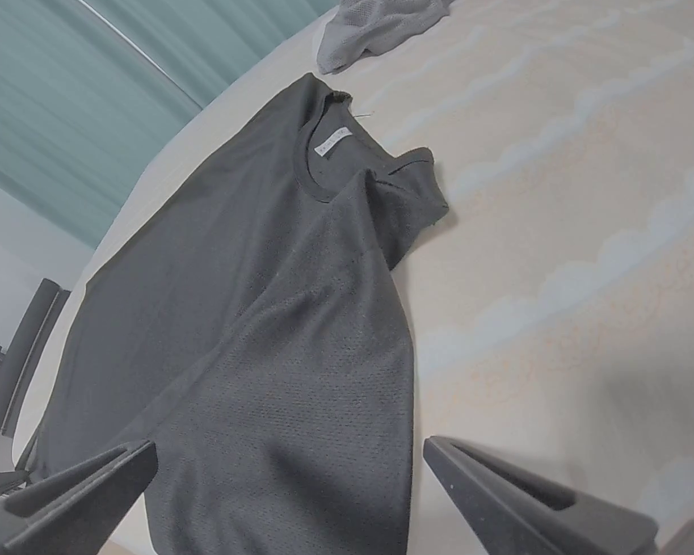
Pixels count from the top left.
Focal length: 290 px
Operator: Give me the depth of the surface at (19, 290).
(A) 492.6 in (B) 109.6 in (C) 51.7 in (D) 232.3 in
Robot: C
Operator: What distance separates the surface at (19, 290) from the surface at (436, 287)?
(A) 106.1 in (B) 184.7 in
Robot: A
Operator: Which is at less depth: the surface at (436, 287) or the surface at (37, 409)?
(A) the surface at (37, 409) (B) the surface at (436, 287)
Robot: B
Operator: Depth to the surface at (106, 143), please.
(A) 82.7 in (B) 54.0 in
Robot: B
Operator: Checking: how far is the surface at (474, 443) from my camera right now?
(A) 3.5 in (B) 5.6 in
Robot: A
